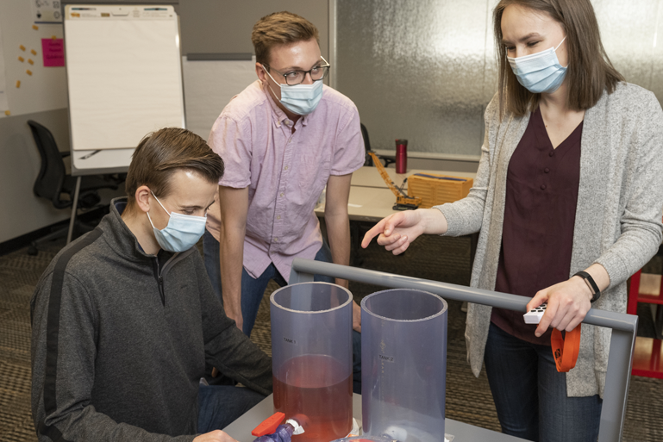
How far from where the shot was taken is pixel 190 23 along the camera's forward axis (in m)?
5.20

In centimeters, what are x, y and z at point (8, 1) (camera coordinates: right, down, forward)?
(-212, -144, 419)

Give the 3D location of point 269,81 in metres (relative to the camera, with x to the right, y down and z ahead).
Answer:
(-0.17, -0.38, 1.72)

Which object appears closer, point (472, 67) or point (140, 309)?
point (140, 309)

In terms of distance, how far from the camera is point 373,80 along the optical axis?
496 cm

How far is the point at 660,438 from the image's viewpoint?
7.57ft

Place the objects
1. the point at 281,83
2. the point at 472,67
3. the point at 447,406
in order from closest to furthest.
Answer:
the point at 281,83
the point at 447,406
the point at 472,67

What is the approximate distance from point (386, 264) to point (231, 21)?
239cm

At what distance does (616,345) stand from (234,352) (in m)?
0.80

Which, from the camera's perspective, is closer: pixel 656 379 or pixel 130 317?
pixel 130 317

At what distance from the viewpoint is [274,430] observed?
94 cm

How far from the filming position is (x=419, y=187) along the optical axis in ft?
10.0

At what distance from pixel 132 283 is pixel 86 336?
0.44 feet

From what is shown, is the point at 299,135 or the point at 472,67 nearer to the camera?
the point at 299,135

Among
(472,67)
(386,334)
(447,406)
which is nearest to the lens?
(386,334)

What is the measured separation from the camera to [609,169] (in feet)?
3.75

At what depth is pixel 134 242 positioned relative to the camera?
4.05 ft

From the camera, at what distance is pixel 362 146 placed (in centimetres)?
193

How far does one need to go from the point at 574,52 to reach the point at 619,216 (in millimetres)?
311

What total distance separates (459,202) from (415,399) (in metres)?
0.56

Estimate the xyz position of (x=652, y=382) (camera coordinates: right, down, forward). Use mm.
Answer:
(1361, 684, 2690)

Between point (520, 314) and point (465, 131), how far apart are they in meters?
3.75

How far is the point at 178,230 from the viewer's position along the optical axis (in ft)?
4.14
